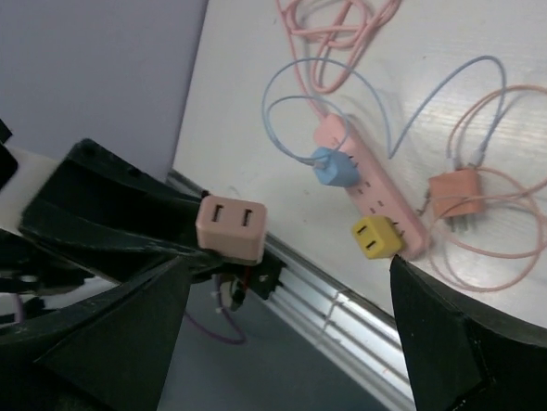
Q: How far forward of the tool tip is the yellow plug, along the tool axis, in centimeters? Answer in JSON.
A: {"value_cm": 13.7}
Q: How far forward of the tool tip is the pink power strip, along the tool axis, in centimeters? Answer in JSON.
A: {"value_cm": 20.3}
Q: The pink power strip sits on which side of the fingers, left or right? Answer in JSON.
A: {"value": "right"}
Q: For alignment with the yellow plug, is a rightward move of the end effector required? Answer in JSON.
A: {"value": true}
